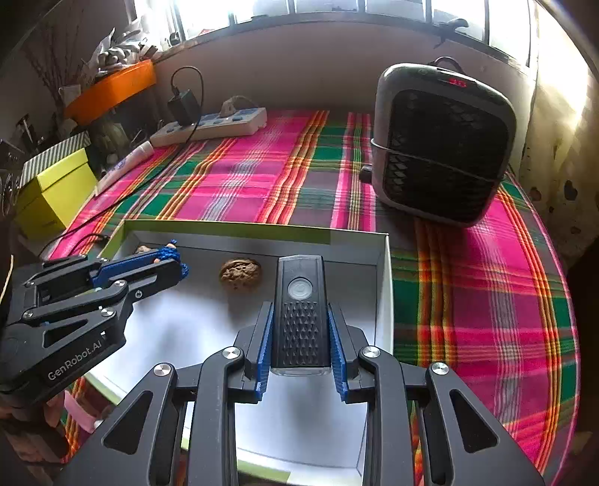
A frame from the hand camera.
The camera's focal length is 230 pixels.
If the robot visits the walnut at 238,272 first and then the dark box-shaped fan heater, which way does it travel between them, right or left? right
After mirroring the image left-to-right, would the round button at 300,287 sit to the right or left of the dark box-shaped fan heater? right
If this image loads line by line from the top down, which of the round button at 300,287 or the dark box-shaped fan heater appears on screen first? the dark box-shaped fan heater
